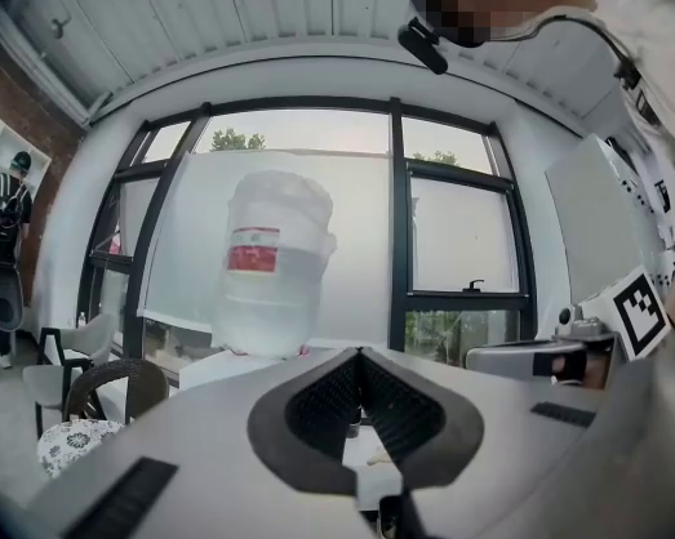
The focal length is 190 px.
Question: Find the depth of the point at [251, 203]. Measure in m.
Answer: 0.411 metres.

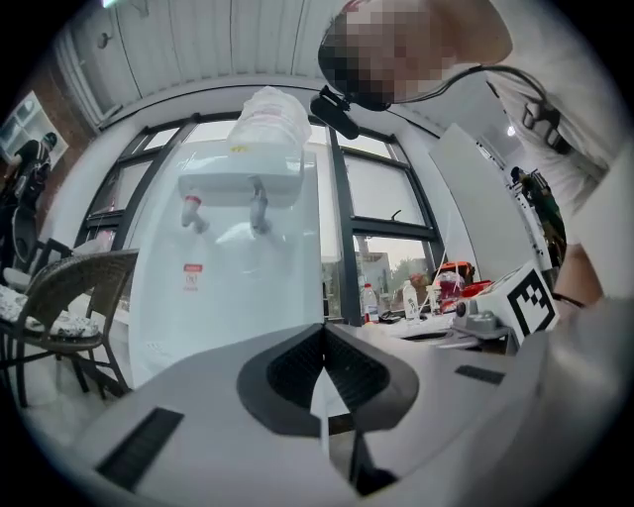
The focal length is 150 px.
Question: Find the depth of the point at [424, 262]. Measure in m.
Answer: 1.141 metres.

